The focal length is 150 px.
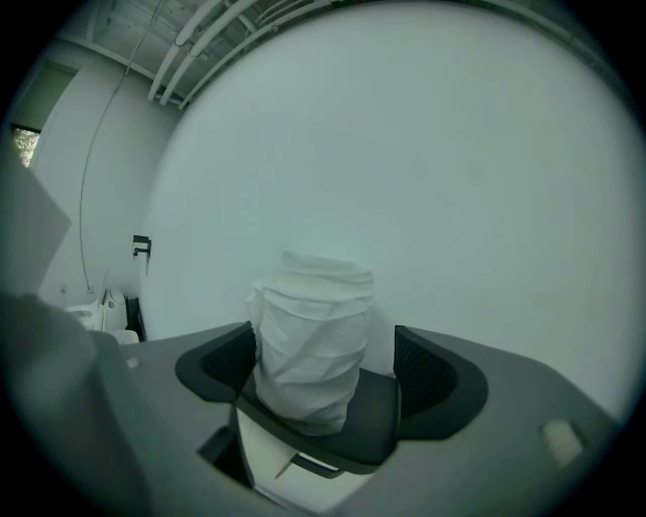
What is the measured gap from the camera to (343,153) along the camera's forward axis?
154 mm

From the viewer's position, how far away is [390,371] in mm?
118

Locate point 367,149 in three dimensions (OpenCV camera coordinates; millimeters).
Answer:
(48, -115, 143)

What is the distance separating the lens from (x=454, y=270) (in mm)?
106

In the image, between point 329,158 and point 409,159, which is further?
point 329,158

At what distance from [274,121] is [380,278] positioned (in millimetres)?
302

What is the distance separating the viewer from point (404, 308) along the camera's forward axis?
0.396ft

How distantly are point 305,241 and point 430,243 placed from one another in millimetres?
122

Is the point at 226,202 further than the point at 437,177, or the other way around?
the point at 226,202

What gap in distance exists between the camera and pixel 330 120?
6.50 inches

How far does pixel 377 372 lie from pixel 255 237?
21.2 centimetres

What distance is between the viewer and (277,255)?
0.586 feet

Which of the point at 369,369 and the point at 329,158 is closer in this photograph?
the point at 369,369

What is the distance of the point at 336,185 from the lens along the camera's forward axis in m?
0.15

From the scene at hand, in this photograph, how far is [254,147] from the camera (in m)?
0.22

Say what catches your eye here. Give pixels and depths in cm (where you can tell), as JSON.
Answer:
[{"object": "white wall", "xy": [424, 151], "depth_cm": 12.0}, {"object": "toilet paper roll", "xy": [309, 338]}, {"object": "holder", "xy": [380, 429]}]

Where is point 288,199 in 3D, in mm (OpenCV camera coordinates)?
(-44, -69, 179)

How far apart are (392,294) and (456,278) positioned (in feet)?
0.19
